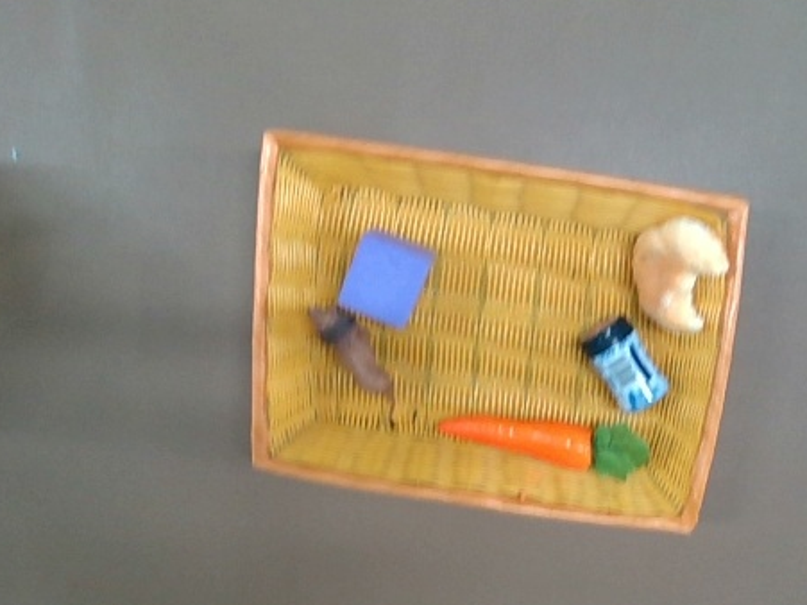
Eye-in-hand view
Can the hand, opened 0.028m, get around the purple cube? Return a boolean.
false
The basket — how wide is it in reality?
0.393m or so.
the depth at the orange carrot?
0.619m from the camera.
